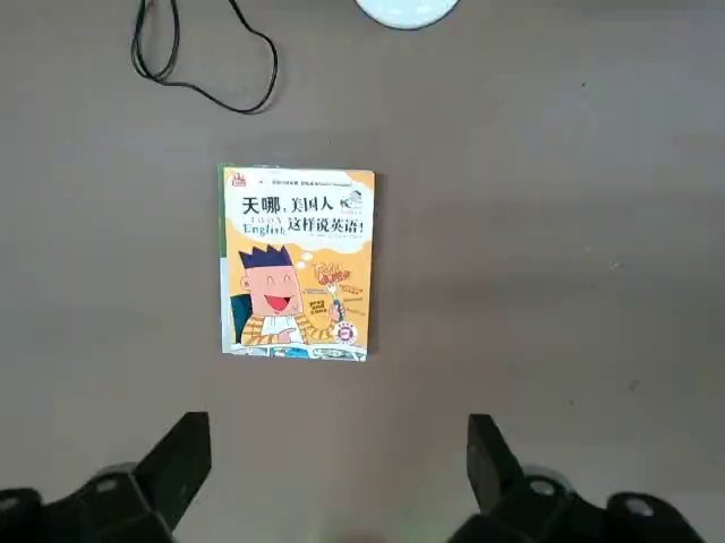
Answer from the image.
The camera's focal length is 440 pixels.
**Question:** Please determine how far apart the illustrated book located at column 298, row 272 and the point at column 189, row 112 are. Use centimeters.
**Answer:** 22.9 centimeters

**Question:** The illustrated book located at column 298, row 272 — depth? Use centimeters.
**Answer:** 53.6 centimeters

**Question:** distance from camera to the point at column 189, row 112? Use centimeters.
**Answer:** 51.9 centimeters

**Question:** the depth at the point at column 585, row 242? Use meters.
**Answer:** 0.552 meters

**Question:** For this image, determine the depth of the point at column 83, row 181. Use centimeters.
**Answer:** 53.7 centimeters

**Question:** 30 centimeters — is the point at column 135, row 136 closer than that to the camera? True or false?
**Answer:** false

